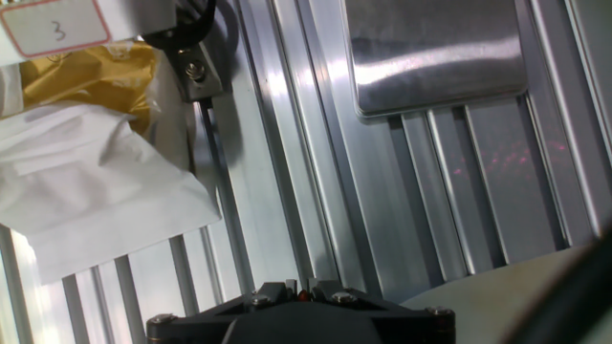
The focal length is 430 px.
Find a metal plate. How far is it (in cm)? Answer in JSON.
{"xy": [438, 57], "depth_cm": 25.6}
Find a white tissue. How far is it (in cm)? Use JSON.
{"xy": [98, 200], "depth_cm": 27.5}
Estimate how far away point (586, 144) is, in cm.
26.3
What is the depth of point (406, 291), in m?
0.27
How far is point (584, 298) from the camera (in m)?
0.26
